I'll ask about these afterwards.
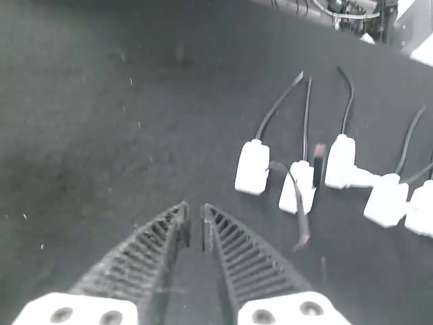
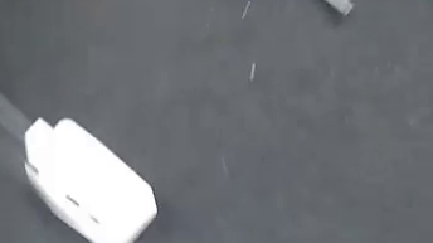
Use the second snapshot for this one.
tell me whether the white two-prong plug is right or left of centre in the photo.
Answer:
left
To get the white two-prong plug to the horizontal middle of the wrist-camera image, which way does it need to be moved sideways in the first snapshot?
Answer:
left
